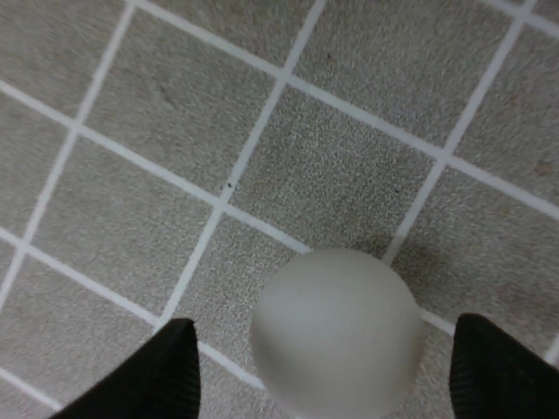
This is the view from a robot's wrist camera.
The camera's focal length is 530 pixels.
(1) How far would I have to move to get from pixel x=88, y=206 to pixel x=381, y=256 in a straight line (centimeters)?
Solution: 8.6cm
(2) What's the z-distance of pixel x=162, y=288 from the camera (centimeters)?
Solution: 15.4cm
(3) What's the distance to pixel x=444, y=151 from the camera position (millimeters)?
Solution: 137mm
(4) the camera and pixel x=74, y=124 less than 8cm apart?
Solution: Nope
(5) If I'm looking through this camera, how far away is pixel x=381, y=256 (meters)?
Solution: 0.141m
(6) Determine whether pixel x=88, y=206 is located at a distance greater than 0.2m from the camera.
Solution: Nope
